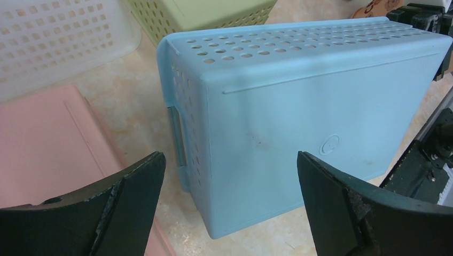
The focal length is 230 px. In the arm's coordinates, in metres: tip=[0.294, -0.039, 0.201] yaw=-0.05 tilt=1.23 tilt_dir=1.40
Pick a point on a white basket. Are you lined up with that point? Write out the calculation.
White basket: pixel (65, 36)
Spot straight below the gripper: (214, 167)
Error right in the image: about -0.160 m
Error up in the image: about 0.157 m
Image right, in the arm's axes = (cos(yaw), sin(yaw)) = (cos(-0.05), sin(-0.05)) = (0.999, -0.050)
Image up, in the arm's axes = (-sin(yaw), cos(yaw)) = (0.050, 0.999)
Move = error right * image right + error up * image up = -0.160 * (0.999, -0.050) + 0.157 * (0.050, 0.999) = (-0.152, 0.165) m
New position = tip + move = (0.294, -0.039) + (-0.152, 0.165) = (0.142, 0.126) m
Distance to move = sqrt((-0.152)^2 + 0.165^2) = 0.224 m
Lined up (within 0.02 m)? 0.224 >= 0.02, so no
